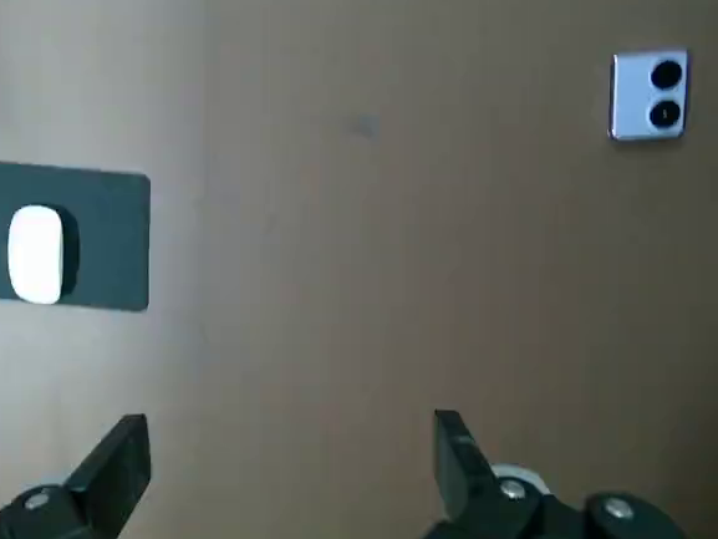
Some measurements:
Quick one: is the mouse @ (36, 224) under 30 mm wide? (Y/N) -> N
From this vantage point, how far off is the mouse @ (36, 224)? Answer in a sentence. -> Looking through the camera, the mouse @ (36, 224) is about 54.2 cm away.
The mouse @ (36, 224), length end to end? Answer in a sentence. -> The object referred to as the mouse @ (36, 224) is roughly 11.4 cm long.
